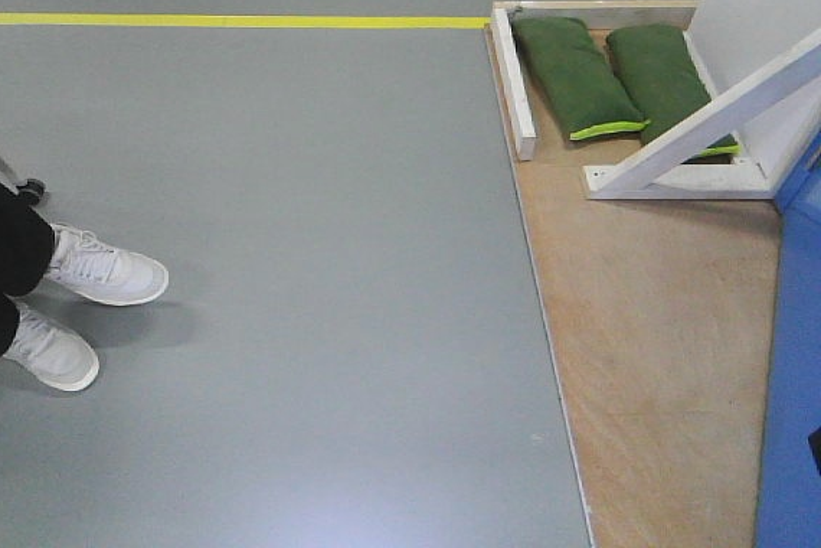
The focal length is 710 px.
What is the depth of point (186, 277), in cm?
153.8
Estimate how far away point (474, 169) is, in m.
1.717
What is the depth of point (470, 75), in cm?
193.7
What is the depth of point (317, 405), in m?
1.342
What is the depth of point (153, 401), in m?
1.367
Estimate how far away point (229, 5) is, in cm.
215.4
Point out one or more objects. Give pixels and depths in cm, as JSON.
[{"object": "wooden platform base", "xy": [663, 306], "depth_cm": 146.8}]
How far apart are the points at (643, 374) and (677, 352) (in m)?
0.088
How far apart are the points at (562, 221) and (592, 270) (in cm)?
13.6
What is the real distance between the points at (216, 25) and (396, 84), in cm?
57.5
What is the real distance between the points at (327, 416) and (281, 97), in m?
0.899
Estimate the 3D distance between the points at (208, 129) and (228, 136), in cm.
6.0
